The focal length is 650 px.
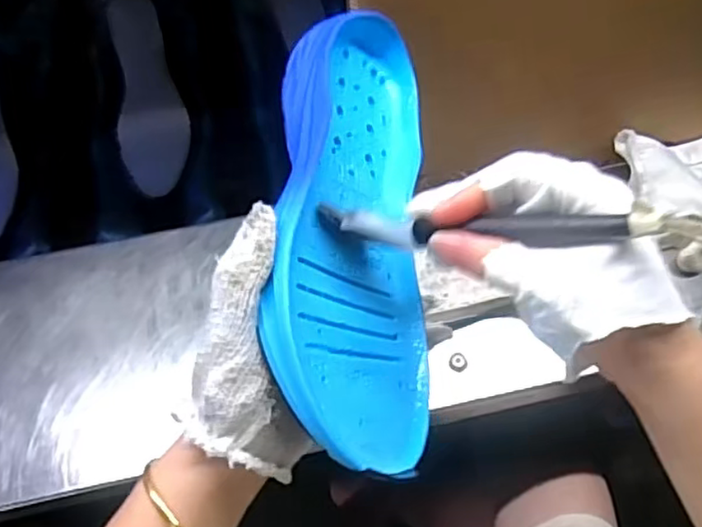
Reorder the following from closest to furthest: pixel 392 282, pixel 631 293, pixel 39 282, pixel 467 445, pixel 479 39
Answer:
pixel 631 293 < pixel 392 282 < pixel 479 39 < pixel 39 282 < pixel 467 445

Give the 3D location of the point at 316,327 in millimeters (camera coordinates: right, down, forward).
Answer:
(-17, 31, 321)

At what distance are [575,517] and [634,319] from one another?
472mm

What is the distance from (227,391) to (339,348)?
0.194ft

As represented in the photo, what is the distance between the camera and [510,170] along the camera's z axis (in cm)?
28.7

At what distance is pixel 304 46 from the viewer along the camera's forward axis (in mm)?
373

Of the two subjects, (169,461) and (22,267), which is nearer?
(169,461)

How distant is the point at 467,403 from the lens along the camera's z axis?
565 millimetres

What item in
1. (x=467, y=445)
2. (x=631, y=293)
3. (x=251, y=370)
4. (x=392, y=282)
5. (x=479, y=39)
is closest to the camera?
(x=631, y=293)

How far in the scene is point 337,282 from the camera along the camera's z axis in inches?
13.49

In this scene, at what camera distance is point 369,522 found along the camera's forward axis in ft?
3.13

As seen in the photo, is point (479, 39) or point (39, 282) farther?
point (39, 282)

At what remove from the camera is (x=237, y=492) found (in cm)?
32.9

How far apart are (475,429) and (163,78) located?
0.61 metres

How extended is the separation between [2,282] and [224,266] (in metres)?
0.43

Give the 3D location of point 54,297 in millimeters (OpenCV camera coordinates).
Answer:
(-283, 33, 626)

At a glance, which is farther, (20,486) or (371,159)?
(20,486)

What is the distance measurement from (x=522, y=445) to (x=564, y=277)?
67.2cm

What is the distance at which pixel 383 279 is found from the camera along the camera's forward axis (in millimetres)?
363

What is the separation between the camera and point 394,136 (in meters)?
0.40

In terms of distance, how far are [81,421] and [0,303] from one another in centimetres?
15.3

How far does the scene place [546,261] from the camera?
0.27 m

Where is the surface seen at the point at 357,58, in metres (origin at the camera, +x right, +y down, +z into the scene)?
(0.004, -0.127, 0.401)
